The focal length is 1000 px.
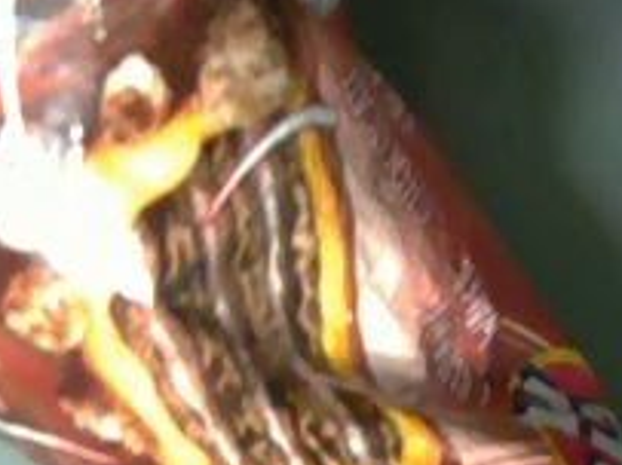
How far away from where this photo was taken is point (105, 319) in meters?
0.071

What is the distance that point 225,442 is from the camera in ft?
0.235

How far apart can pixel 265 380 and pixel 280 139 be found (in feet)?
0.056

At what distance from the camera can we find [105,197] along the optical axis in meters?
0.070

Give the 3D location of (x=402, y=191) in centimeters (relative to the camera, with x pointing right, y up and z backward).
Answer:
(0.7, 0.3, -7.5)

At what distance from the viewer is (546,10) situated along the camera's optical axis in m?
0.124

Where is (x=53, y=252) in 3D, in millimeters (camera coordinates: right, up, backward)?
(-17, -2, -70)

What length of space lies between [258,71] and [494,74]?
0.194 ft

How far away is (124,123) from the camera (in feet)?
0.228

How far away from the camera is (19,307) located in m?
0.071

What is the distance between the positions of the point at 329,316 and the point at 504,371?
0.014 metres

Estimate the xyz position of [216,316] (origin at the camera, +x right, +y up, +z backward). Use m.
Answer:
(-0.006, -0.006, -0.072)

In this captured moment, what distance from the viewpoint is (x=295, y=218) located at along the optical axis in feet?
0.237

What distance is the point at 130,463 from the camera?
74 millimetres

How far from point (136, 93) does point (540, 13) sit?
7.0cm

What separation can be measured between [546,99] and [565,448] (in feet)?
0.205

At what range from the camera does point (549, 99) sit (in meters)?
0.124
